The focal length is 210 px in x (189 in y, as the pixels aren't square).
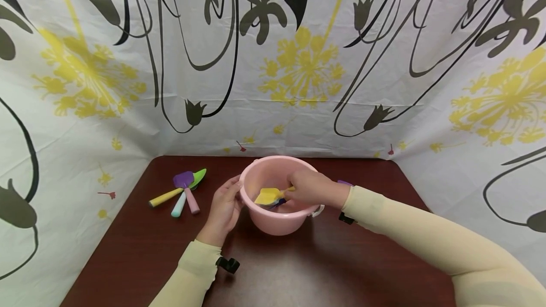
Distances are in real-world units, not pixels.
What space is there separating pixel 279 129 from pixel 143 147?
1.623 ft

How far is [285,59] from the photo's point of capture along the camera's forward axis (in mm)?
547

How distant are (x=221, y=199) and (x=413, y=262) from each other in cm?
54.6

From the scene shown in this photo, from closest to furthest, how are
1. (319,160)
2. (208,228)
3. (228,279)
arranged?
(208,228) < (228,279) < (319,160)

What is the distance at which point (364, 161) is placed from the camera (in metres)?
0.902

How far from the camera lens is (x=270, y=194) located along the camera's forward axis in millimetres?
600

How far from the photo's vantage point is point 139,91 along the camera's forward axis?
58.1 centimetres

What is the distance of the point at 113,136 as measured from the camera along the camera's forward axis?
0.603 metres

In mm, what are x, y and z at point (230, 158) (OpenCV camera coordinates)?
(-182, 25, 870)

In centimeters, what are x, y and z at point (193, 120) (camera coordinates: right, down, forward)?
(-26.4, -12.2, 67.5)

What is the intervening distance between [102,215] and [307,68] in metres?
0.727

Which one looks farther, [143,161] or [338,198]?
[143,161]

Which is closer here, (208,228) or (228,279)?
(208,228)

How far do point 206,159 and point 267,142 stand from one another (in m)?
0.271

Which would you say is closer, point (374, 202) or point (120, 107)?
point (374, 202)

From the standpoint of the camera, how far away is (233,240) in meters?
0.578

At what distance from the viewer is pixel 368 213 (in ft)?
1.226

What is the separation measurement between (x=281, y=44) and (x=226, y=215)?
48.2 cm

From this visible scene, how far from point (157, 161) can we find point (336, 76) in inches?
28.75

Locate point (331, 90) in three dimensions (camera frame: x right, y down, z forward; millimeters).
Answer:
(177, -212, 625)

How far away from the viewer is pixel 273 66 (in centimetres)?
56.0

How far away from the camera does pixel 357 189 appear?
39.8 cm

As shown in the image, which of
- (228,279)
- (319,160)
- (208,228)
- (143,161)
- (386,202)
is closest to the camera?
(386,202)
